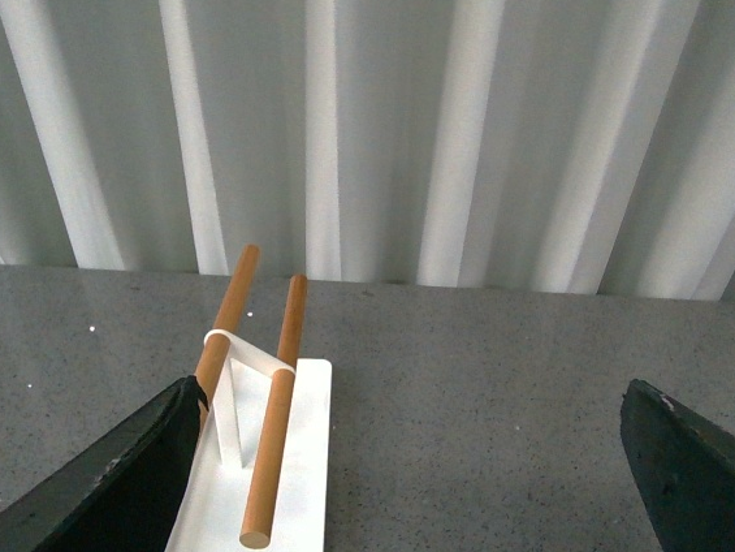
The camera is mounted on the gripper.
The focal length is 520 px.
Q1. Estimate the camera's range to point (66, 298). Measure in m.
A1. It's roughly 0.607 m from the lens.

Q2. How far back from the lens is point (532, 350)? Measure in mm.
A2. Approximately 567 mm.

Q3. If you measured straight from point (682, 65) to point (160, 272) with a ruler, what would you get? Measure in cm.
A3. I get 65.2 cm.

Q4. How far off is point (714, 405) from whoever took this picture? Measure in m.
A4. Close to 0.506 m.

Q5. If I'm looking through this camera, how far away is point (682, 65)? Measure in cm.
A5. 54.8 cm from the camera.

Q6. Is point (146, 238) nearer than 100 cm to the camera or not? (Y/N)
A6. Y

